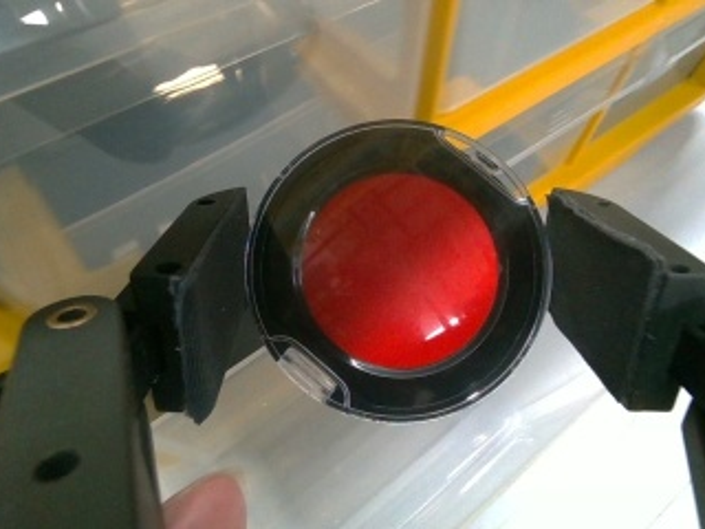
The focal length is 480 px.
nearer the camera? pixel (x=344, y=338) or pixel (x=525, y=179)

pixel (x=344, y=338)

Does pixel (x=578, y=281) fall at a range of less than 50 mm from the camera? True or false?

false

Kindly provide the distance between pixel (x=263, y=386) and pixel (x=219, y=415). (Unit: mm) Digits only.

24

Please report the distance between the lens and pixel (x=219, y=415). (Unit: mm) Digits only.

227

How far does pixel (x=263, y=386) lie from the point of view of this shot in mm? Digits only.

234

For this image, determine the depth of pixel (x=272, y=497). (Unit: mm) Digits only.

210

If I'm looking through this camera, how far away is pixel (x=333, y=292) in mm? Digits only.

88

